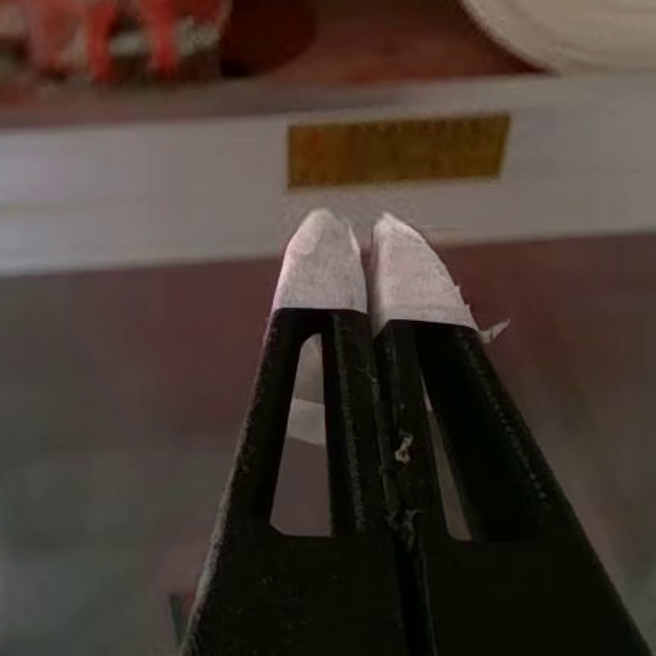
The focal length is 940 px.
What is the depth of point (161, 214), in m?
0.41
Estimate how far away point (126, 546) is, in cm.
61.0
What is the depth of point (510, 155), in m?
0.39
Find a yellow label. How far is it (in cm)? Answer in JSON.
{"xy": [398, 149], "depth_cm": 38.8}
